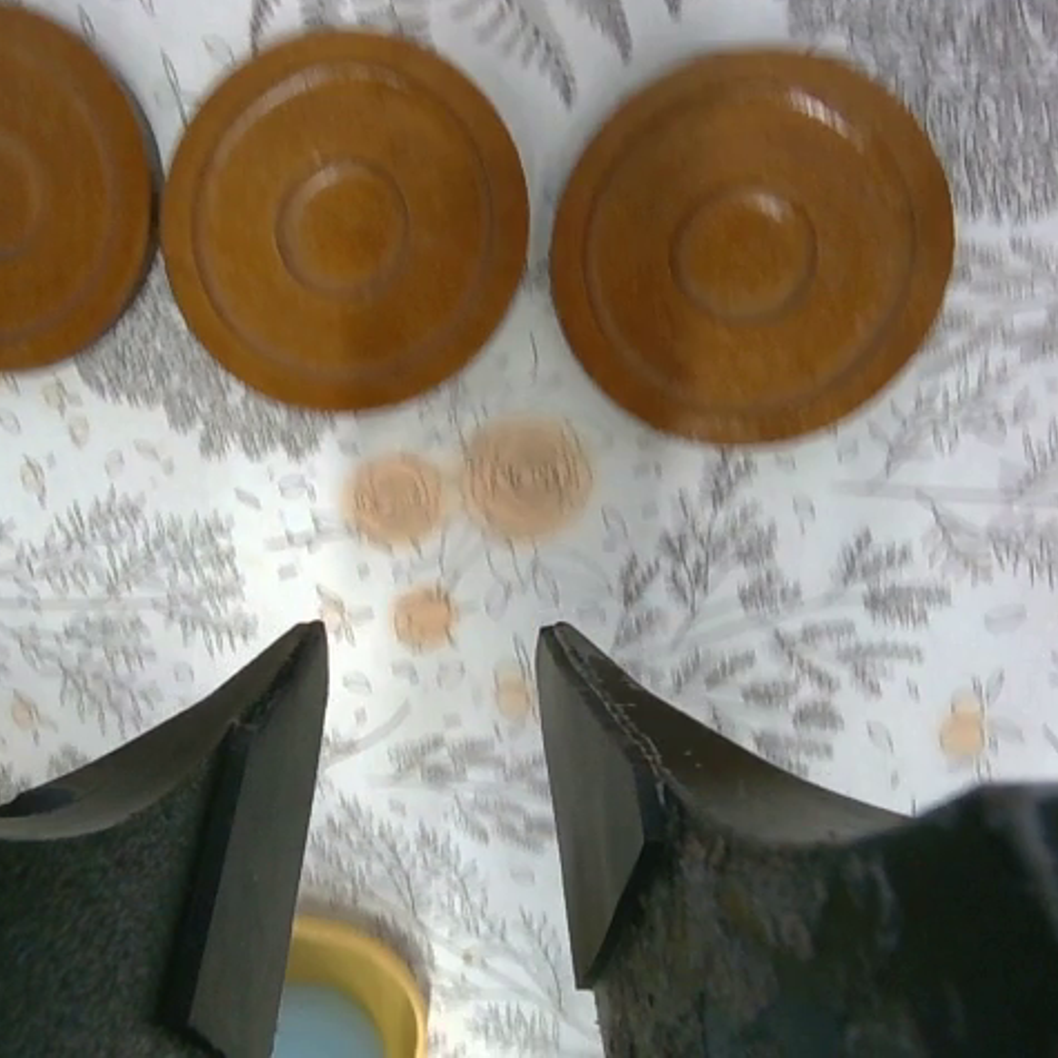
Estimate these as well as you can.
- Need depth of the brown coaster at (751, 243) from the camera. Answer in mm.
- 244 millimetres
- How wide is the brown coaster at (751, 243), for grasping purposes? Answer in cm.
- 10.8 centimetres
